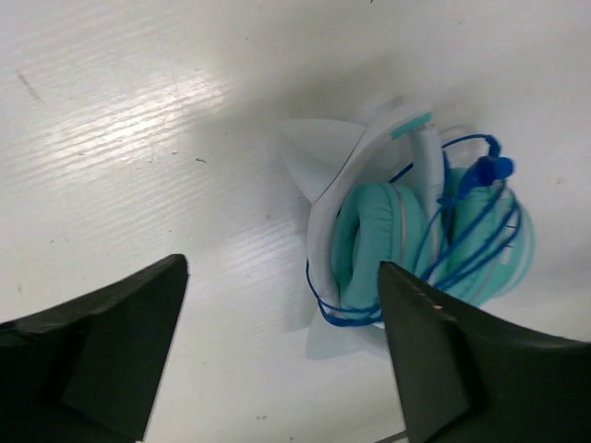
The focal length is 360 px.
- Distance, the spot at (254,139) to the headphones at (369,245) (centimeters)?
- 9.9 centimeters
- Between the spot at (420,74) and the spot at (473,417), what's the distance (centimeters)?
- 20.8 centimeters
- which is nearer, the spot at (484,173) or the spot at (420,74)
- the spot at (484,173)
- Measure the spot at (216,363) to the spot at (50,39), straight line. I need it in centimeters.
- 23.9 centimeters
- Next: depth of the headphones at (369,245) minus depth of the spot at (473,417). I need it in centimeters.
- 11.7 centimeters
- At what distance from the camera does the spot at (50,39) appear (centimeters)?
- 19.3 centimeters
